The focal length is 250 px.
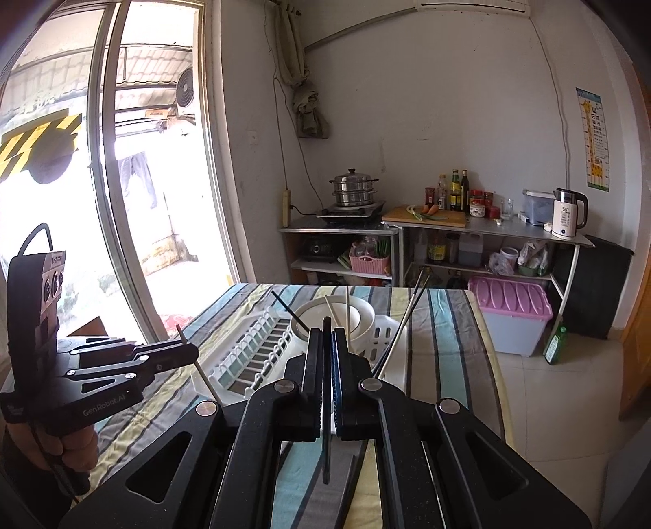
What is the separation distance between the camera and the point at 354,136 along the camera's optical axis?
4.393 feet

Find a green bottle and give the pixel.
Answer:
(555, 345)

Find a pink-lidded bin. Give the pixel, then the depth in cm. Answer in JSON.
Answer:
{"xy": [508, 318], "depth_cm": 92.8}

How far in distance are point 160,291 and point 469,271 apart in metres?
2.767

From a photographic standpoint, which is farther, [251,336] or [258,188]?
[258,188]

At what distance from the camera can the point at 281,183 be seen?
4.392 feet

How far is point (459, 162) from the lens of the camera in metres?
1.156

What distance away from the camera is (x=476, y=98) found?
37.52 inches

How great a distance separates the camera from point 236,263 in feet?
4.106

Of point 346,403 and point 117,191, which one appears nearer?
point 346,403

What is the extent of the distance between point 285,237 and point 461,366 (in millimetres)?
1226

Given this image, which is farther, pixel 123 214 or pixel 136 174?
pixel 136 174

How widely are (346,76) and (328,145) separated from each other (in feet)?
1.600

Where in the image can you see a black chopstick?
(326, 406)

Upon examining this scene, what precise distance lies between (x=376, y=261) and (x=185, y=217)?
7.454 feet

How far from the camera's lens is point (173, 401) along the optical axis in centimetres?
33.3

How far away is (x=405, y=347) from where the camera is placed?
392mm

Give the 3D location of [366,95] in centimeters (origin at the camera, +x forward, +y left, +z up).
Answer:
(120.1, -25.8, 106.2)

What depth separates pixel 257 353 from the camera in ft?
1.422

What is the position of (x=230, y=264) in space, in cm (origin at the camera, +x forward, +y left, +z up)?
(125.8, 48.6, 4.8)
